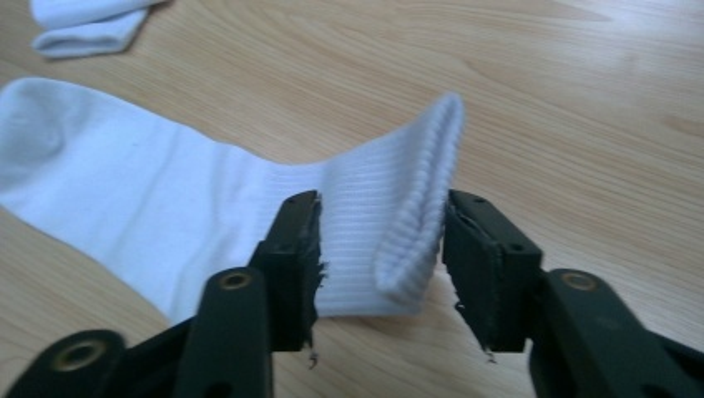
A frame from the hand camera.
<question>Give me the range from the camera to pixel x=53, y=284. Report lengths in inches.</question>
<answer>7.0</answer>
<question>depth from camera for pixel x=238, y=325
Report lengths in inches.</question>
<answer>2.3</answer>
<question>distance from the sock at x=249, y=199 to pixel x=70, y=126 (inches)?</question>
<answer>5.2</answer>
